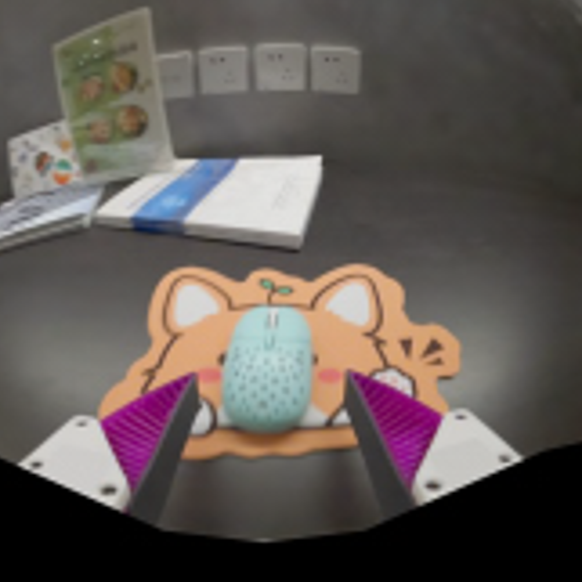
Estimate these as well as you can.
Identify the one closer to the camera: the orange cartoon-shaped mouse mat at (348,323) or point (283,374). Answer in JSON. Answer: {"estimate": "point (283,374)"}
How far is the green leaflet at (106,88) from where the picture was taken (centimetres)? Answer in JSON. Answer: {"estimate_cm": 39.0}
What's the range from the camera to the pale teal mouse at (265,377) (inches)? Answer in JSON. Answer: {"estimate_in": 7.3}
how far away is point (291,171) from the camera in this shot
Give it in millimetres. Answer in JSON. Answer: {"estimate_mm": 464}
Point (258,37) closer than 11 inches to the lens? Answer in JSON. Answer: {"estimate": false}
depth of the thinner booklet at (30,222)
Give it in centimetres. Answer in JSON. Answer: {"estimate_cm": 38.8}
